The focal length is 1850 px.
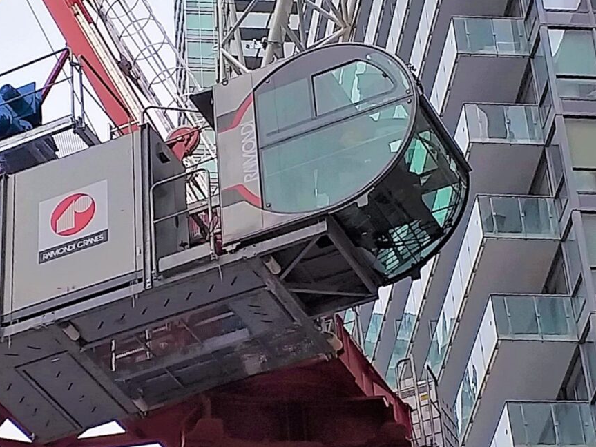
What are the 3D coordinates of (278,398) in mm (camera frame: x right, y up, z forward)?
(-311, -2780, 29565)

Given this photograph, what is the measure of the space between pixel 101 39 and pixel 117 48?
1.13 ft

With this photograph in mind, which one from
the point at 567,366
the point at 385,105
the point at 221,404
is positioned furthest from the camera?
the point at 567,366

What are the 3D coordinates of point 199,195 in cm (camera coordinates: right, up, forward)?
(-151, 43, 2854)

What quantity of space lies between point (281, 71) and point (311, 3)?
26.1 ft

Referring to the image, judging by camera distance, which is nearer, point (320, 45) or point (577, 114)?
point (320, 45)

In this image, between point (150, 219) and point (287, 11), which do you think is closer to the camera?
point (150, 219)

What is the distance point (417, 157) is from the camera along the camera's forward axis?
80.5 feet

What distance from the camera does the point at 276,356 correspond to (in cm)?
2632

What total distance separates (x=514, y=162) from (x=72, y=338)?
18.1 metres

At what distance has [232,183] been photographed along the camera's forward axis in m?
24.9

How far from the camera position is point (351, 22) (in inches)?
1330

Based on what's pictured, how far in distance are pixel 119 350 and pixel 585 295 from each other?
1503 cm

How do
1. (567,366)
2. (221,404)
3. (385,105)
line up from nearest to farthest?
(385,105)
(221,404)
(567,366)

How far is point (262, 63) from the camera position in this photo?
109 ft

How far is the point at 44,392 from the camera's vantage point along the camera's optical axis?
88.5 feet

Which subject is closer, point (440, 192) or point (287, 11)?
point (440, 192)

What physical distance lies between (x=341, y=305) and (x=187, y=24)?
176ft

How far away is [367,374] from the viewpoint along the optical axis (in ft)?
97.5

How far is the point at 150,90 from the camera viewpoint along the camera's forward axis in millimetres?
34722

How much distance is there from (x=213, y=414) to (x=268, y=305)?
413 centimetres

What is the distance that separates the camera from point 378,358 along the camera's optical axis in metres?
51.5

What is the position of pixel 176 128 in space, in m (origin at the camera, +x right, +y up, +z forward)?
(-2.23, 1.74, 33.93)
